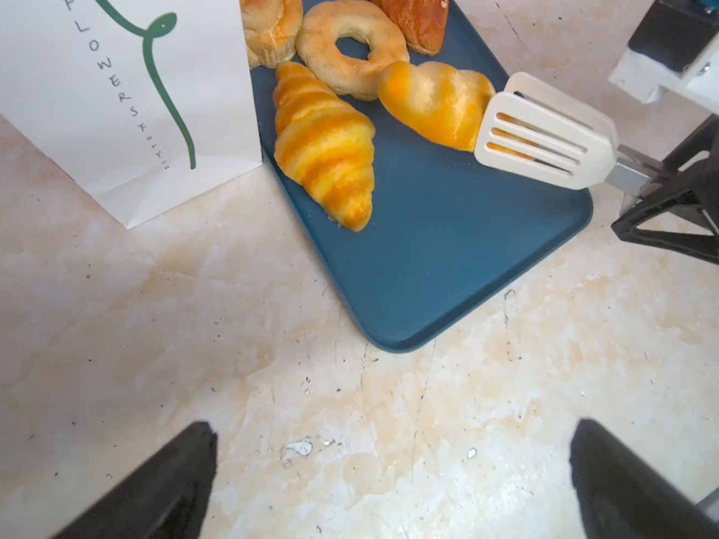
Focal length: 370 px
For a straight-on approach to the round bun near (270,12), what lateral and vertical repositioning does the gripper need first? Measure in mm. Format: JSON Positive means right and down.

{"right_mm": -99, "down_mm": -105}

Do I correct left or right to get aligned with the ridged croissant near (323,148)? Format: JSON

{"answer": "left"}

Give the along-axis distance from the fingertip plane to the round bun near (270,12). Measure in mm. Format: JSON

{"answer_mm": 291}

